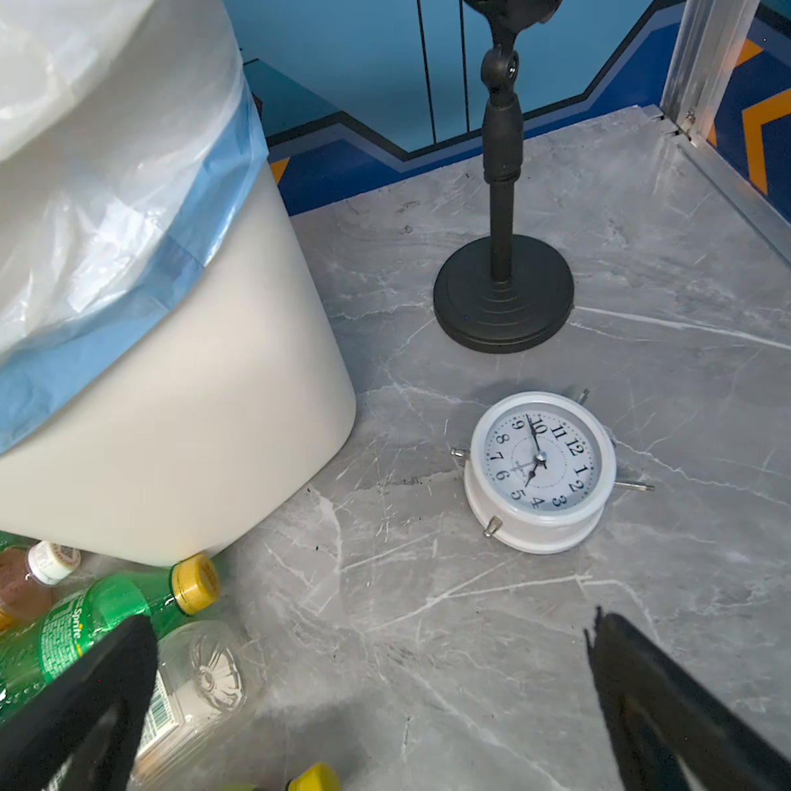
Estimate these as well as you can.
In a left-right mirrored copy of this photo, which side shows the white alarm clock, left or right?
Left.

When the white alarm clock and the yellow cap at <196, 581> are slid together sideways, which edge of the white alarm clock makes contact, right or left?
Left.

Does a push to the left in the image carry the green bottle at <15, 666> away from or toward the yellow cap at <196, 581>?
Away from.

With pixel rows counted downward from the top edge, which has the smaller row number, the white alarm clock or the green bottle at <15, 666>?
The white alarm clock.

